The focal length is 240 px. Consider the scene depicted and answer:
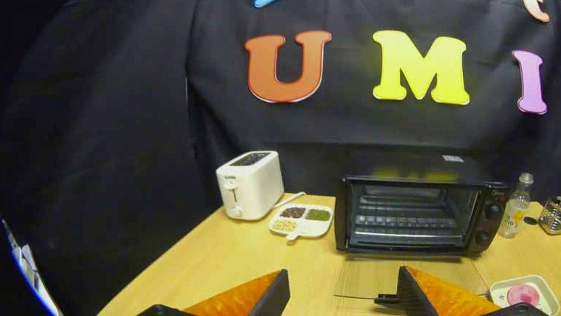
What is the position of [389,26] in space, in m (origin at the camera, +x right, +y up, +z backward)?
(0.322, 0.524, -0.610)

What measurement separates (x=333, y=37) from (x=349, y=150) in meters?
0.45

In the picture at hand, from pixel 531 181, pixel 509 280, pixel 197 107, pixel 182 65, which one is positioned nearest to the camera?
pixel 509 280

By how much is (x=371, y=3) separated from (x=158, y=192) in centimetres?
103.5

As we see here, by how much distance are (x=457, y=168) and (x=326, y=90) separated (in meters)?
0.49

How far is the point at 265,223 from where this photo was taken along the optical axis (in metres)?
0.56

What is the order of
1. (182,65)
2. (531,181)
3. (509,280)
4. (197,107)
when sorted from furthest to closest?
1. (197,107)
2. (182,65)
3. (531,181)
4. (509,280)

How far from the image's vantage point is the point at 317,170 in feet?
2.48

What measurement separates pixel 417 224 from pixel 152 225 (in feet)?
2.70

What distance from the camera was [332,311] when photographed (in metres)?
0.28

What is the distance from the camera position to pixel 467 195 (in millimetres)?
333

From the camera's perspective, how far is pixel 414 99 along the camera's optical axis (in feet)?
2.04

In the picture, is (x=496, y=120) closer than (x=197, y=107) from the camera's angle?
Yes

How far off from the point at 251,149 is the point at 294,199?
0.25 meters

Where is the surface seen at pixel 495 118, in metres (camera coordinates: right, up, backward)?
(0.686, 0.174, -0.511)

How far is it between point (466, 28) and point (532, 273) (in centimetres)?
87.9

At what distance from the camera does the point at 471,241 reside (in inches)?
11.59

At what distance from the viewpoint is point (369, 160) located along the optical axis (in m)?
0.47

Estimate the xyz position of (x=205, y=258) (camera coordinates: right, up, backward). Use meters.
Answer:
(-0.172, -0.229, -0.432)

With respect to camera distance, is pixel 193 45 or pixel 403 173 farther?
pixel 193 45

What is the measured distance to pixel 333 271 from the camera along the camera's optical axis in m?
0.37

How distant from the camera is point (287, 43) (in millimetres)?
719
